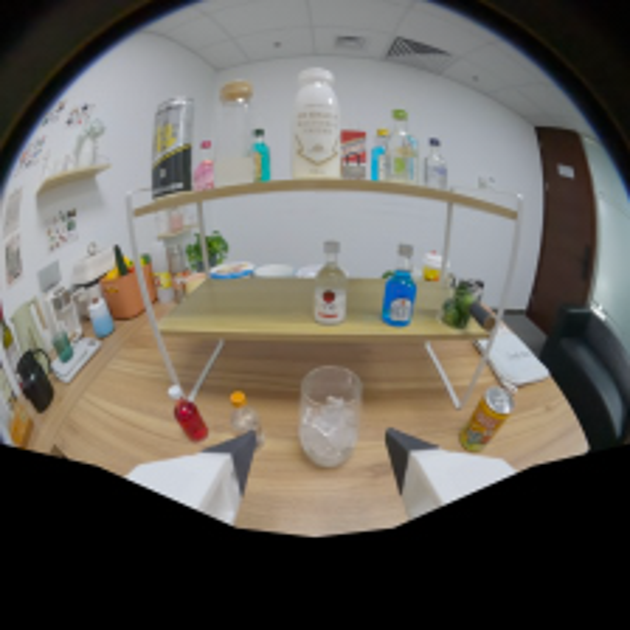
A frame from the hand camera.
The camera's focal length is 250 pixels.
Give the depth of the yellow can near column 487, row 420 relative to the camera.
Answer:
It's 0.242 metres away.
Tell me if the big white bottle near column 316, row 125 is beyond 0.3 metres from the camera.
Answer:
No
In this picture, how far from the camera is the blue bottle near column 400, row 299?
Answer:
Depth: 0.276 metres.
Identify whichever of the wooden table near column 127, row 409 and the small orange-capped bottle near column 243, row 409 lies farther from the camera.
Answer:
Probably the wooden table.
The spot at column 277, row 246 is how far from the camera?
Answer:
About 2.038 metres from the camera.
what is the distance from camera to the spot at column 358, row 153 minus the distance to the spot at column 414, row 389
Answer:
Just about 1.234 metres.
